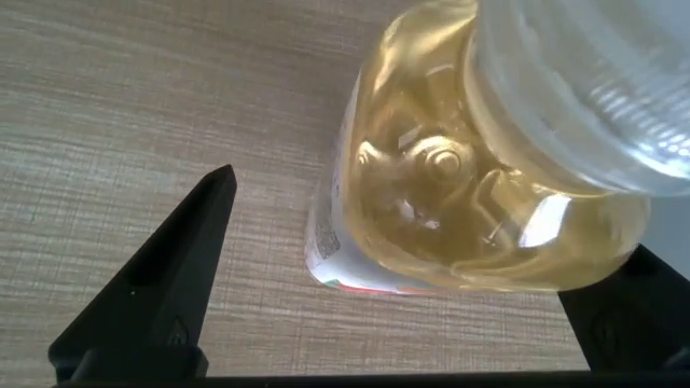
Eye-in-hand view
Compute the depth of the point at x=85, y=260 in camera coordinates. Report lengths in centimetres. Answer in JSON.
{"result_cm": 18.3}
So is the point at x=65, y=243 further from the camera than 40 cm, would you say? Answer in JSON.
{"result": false}
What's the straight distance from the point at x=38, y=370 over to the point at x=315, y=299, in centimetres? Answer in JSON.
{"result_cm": 13.6}
